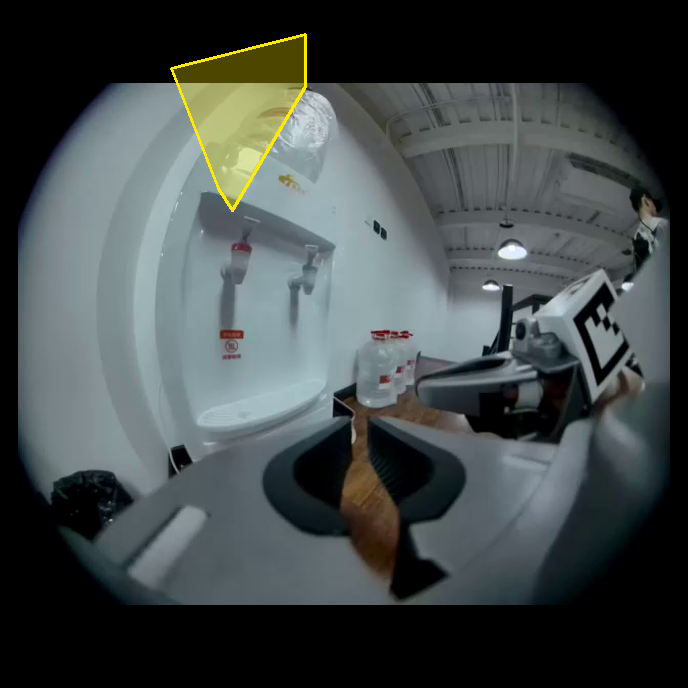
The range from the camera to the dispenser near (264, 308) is 9 inches.
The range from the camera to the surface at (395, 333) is 46 inches.
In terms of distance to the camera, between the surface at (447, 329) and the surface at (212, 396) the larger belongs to the surface at (447, 329).
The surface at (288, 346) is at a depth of 10 inches.
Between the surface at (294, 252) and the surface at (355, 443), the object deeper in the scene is the surface at (355, 443).
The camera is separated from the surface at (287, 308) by 10 inches.
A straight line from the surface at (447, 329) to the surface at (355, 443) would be 170 inches long.
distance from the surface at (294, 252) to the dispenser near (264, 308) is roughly 4 inches
